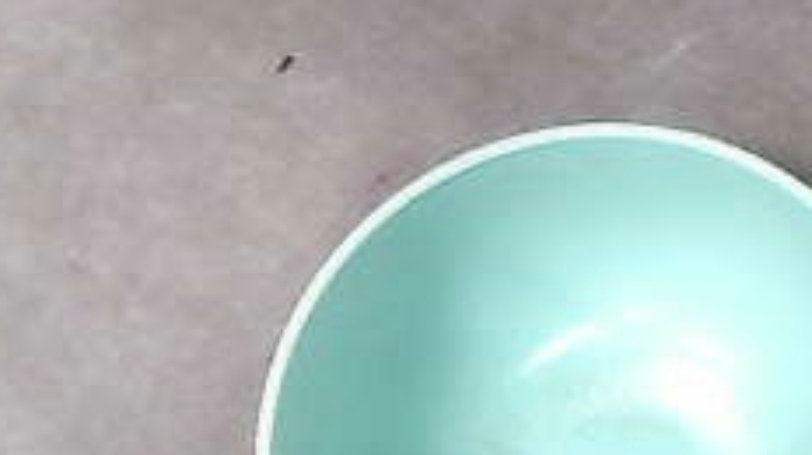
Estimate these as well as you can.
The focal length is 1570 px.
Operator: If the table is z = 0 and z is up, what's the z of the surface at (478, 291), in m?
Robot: Approx. 0.024 metres
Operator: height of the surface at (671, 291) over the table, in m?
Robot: Approx. 0.019 metres
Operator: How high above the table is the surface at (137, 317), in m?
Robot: Approx. 0.000 metres
